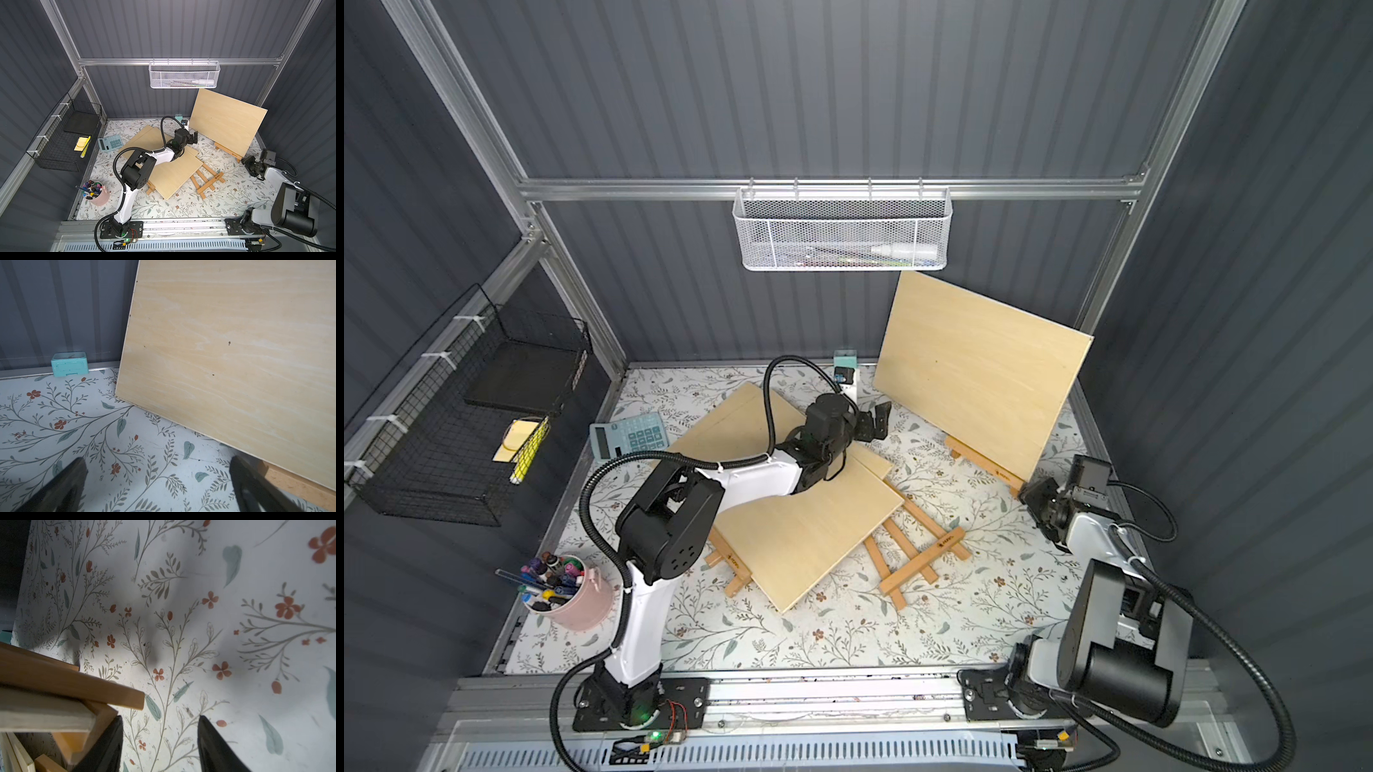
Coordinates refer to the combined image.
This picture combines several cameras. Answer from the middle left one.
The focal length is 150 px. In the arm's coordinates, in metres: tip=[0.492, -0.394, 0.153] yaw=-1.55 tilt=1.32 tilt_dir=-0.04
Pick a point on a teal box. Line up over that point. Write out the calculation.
Teal box: at (69, 365)
Where the gripper would land: (131, 508)
Gap right in the image ≈ -0.142 m
Gap up in the image ≈ 0.186 m
Image right, in the arm's axes = (cos(yaw), sin(yaw)) = (cos(-1.55), sin(-1.55)) = (0.021, -1.000)
Image up, in the arm's axes = (-sin(yaw), cos(yaw)) = (1.000, 0.021)
Move = gap right * image right + gap up * image up = -0.142 * (0.021, -1.000) + 0.186 * (1.000, 0.021) = (0.183, 0.146) m
Goal = tip + move = (0.492, -0.394) + (0.183, 0.146) = (0.675, -0.248) m
Distance to move = sqrt(0.183^2 + 0.146^2) = 0.234 m
Lined up to begin with (within 0.02 m)? 0.234 >= 0.02, so no
